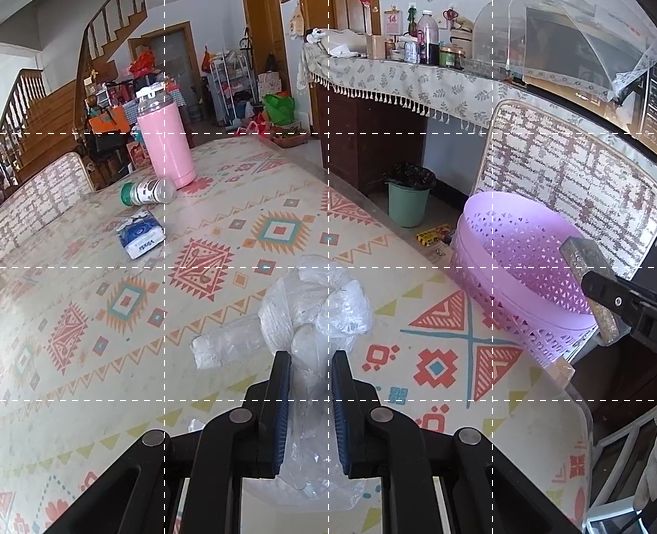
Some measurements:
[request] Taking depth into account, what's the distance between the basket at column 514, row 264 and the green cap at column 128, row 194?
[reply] 62.0 centimeters
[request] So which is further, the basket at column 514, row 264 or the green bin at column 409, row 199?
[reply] the green bin
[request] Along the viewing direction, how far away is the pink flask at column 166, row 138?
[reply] 36.0 centimeters
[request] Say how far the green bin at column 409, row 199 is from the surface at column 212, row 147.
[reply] 107.7 centimeters
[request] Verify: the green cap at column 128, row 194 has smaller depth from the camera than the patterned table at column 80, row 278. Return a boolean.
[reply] false
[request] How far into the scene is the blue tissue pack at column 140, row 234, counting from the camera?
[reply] 29.1 centimeters
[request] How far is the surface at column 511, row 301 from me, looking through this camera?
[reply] 20.8 centimeters
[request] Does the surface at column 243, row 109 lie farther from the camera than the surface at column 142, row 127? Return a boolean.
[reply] true
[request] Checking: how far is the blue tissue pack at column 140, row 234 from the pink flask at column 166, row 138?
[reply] 17.6 centimeters
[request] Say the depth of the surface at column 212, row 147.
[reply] 56.6 centimeters
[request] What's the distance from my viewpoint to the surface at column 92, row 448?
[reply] 13.2 centimeters
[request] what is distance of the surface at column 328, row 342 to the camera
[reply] 11.3 centimeters
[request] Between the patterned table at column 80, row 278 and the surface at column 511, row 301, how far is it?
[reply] 49.7 centimeters
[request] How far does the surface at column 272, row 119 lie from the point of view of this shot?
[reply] 262.0 centimeters
